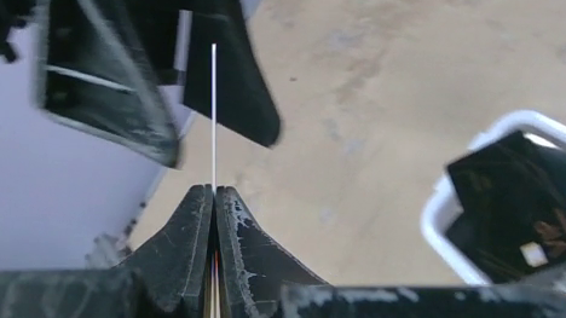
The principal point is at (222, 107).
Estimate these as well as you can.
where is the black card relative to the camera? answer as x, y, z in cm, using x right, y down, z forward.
17.4, 7.5, 29.7
